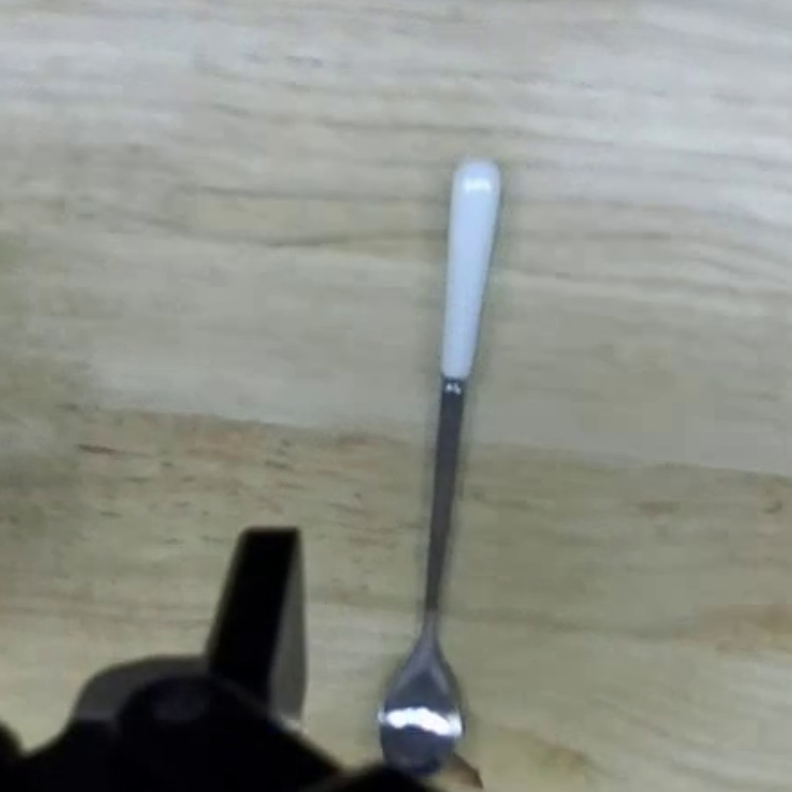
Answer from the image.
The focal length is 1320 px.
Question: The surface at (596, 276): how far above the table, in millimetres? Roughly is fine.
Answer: 0 millimeters

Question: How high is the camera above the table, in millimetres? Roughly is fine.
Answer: 376 millimeters

